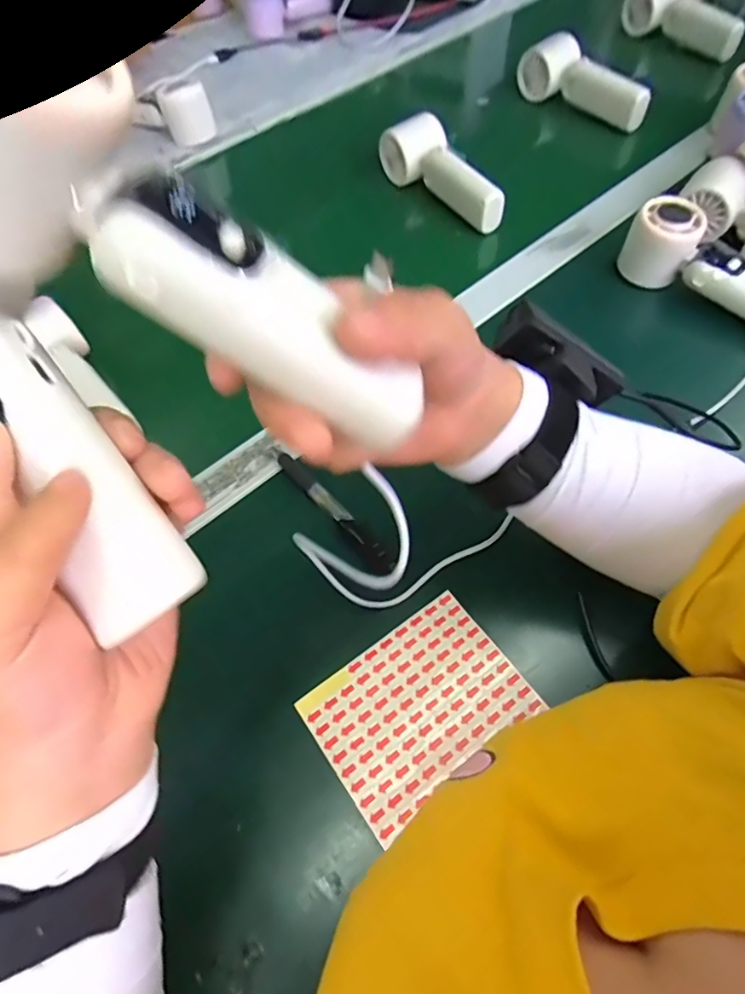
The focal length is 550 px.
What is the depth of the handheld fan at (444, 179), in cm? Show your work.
Edges: (392, 126), (488, 235)
Actual span ≈ 15.3 cm
Span in pixels = √((488 − 392)² + (235 − 126)²) = 145 px
Distance = focal length × actual span ÷ span in pixels = 550 × 15.3 ÷ 145 = 58.0 cm
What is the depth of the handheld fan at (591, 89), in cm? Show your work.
Edges: (520, 58), (650, 99)
Actual span ≈ 16.6 cm
Span in pixels = √((650 − 520)² + (99 − 58)²) = 136 px
Distance = focal length × actual span ÷ span in pixels = 550 × 16.6 ÷ 136 = 67.1 cm
